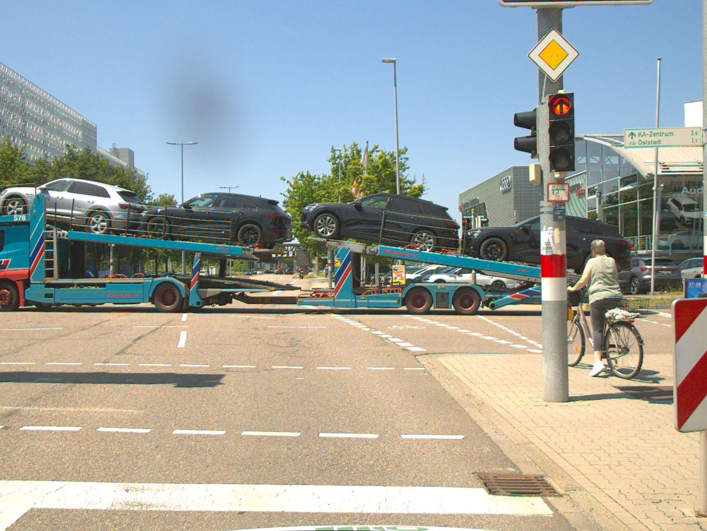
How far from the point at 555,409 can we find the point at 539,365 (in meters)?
3.29

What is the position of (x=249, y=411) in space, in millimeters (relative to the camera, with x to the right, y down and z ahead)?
(-1076, 1444, 7391)

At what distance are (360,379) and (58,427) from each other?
3.95m

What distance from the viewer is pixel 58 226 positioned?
869 inches

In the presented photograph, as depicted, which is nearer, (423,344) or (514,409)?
(514,409)

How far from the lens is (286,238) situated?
21257mm

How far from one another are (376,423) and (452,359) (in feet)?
14.8

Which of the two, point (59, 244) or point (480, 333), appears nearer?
point (480, 333)

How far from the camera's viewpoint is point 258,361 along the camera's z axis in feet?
35.9

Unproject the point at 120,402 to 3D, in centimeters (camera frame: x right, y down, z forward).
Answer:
(-248, 139, 754)

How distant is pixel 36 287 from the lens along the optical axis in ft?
72.7

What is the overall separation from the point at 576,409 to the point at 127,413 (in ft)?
15.0

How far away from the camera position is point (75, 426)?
6.54 metres

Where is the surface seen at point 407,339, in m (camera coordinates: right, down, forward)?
(1.05, 1.37, 13.96)

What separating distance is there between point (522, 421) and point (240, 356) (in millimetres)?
5546

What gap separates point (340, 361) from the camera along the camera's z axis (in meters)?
10.8

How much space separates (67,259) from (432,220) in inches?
483

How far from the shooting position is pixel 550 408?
7537mm

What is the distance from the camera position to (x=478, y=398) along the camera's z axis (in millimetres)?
8192

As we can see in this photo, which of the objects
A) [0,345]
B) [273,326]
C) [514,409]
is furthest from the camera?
[273,326]

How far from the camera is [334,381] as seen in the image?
916 cm

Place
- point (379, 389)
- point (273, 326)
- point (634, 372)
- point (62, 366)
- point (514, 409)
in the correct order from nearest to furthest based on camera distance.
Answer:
point (634, 372)
point (514, 409)
point (379, 389)
point (62, 366)
point (273, 326)

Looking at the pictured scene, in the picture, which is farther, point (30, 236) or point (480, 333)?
point (30, 236)
